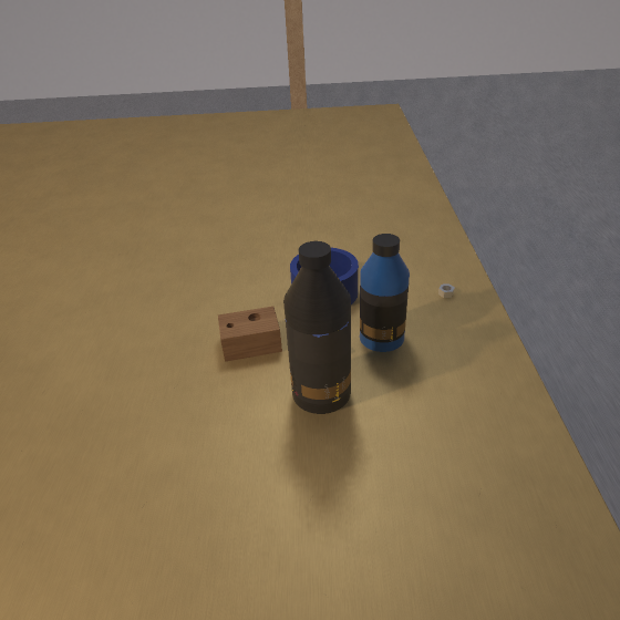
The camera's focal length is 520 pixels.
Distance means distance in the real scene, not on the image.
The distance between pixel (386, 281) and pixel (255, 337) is 6.7 in.
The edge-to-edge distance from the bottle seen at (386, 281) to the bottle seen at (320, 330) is 2.3 in.
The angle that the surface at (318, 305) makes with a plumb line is 29°.
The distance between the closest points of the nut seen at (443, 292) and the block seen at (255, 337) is 9.1 in.
